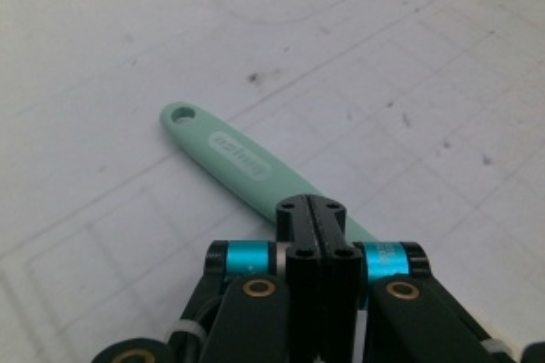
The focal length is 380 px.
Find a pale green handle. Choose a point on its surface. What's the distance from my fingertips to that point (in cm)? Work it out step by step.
Where the fingertips would meet: at (302, 235), depth ≈ 11.4 cm
Pale green handle: at (246, 167), depth ≈ 12.2 cm
Ahead = object depth - fingertip depth = 12.2 - 11.4 = 0.8 cm
Right of the fingertips ≈ -1.7 cm
Down from the fingertips ≈ -2.1 cm
Straight-line distance = √(ahead² + right² + down²) = √(0.8² + (-1.7)² + (-2.1)²) = 2.8 cm
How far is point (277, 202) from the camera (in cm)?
10.1
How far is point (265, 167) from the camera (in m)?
0.117
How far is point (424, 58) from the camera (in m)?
0.157
